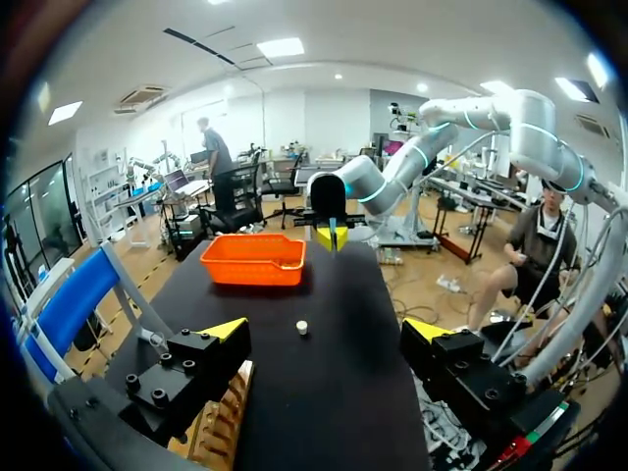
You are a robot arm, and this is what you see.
the spot at (344, 91) distance to camera: 4.0m
lens-to-spot at (273, 299) distance: 0.5m
the spot at (459, 215) z-depth: 3.3m
range to the spot at (381, 80): 3.2m
the spot at (230, 83) or the spot at (379, 249) in front: the spot at (379, 249)
measured depth of the spot at (197, 100): 3.4m
